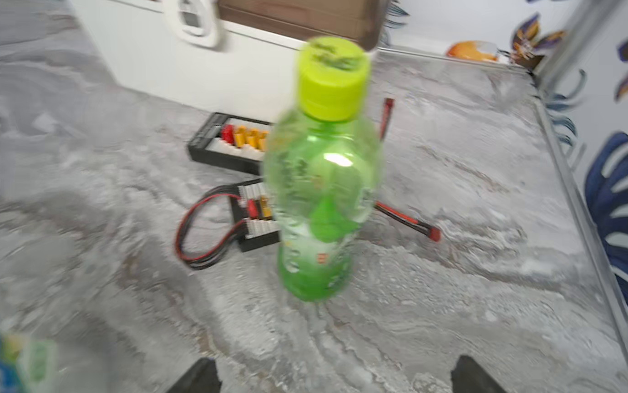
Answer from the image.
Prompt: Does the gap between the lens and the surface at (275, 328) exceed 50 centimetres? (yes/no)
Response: no

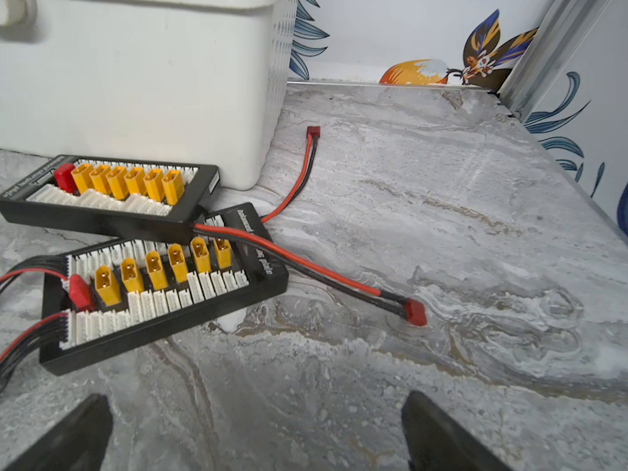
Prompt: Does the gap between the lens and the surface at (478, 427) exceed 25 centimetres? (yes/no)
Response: no

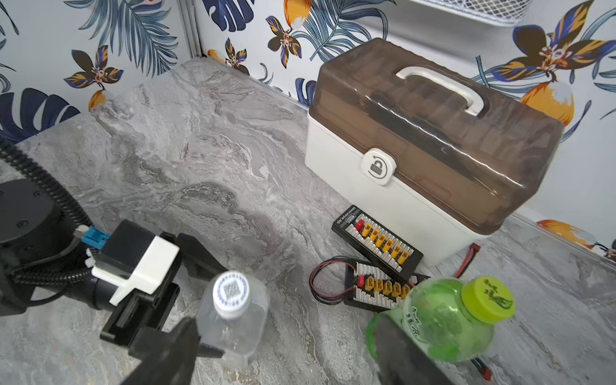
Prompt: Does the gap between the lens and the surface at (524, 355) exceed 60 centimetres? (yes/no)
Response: no

